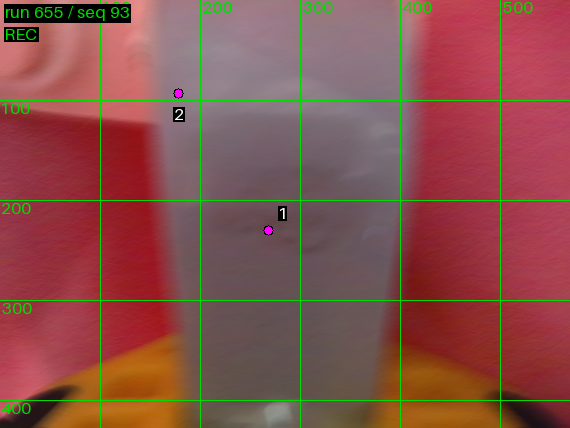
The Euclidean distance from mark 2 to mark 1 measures 2.1 centimetres.
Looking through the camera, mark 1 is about 5.1 centimetres away.
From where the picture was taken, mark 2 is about 4.6 centimetres away.
